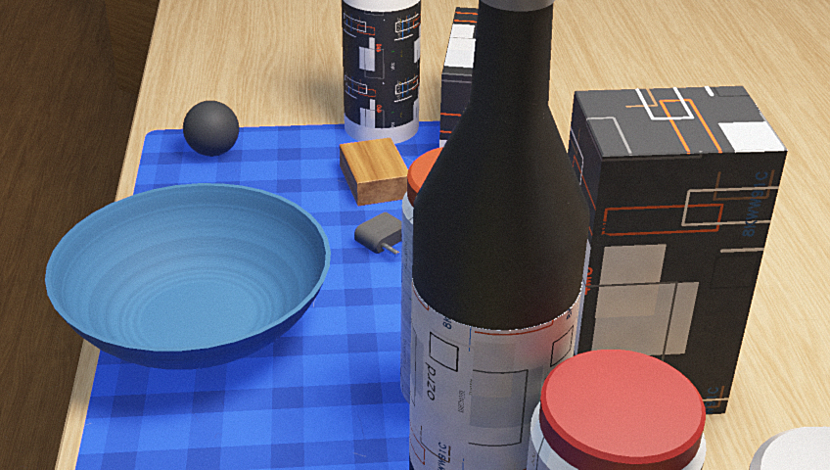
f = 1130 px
[request] In this picture, how far from the camera is the bowl located at [189, 274]? (Unit: mm)
[reply] 743 millimetres or so.
[request] Tell me the distance between the camera and the spot at [750, 196]. (Unit: mm)
[reply] 562 millimetres, roughly.
[request] Distance from camera: which is greater, the ball located at [210, 128] or the box located at [673, 224]?
[reply] I'd go with the ball.
[request] Camera distance of the spot at [809, 378]? (Unit: mm)
[reply] Somewhere near 677 millimetres.
[request] dist the spot at [23, 156] to the box located at [673, 224]? (Unit: mm)
[reply] Looks like 1825 millimetres.
